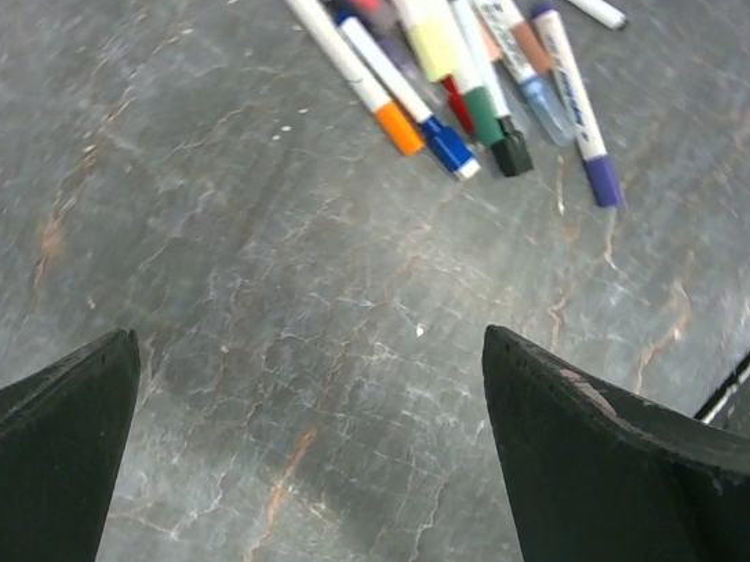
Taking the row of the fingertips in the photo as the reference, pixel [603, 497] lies below it.
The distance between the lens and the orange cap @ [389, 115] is 318 mm.
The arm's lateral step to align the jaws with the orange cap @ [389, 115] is 43 mm right.
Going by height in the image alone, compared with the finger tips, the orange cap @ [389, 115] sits higher.
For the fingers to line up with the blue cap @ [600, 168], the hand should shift 166 mm right.
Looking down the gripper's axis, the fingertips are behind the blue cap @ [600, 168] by 177 mm.
